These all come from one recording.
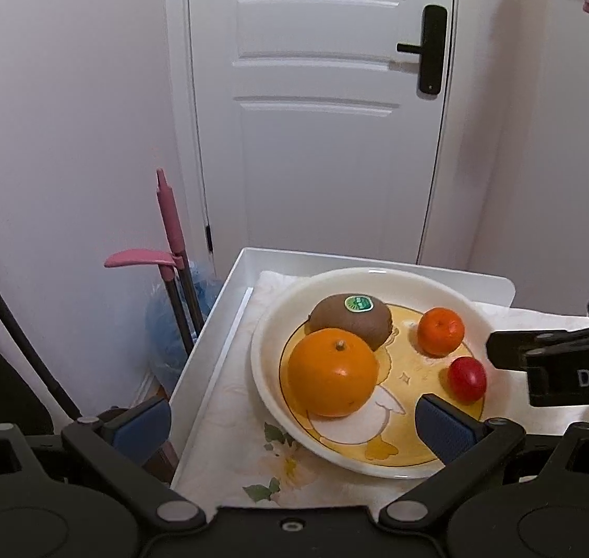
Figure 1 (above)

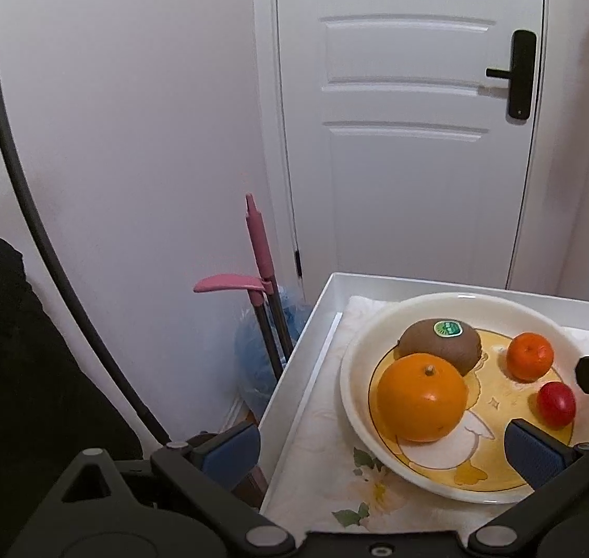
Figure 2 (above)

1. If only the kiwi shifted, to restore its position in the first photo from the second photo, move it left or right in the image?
left
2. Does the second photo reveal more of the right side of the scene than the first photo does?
no
